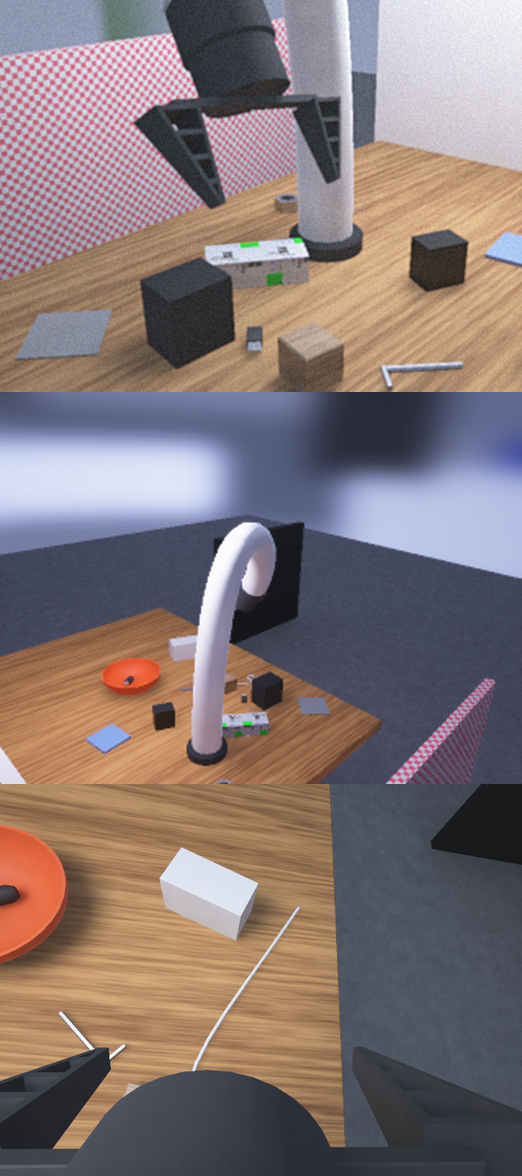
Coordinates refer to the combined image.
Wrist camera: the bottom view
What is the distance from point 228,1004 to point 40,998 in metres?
0.188

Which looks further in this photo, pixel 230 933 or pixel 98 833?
pixel 98 833

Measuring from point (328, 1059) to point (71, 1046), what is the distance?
26.1cm

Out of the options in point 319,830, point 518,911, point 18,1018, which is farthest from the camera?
point 518,911

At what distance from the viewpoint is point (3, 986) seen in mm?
314

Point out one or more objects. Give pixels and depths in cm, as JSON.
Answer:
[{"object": "block", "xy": [208, 892], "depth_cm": 32.7}, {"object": "hex key", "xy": [85, 1038], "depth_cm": 30.6}]

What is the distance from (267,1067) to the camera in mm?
330

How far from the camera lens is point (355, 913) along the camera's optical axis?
1373mm

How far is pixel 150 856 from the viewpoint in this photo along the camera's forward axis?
0.395m

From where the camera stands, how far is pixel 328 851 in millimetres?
448

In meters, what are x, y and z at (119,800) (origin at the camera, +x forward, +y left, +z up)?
(0.417, 0.187, 0.238)

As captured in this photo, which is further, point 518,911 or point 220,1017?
point 518,911

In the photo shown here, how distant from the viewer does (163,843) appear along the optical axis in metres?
0.405

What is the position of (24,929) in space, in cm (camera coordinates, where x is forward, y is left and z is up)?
(33.3, 25.0, 5.3)

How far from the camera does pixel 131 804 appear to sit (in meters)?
0.418

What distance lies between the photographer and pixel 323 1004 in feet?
1.201

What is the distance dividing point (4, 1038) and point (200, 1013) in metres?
0.183

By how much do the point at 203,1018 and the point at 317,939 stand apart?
6.71 inches
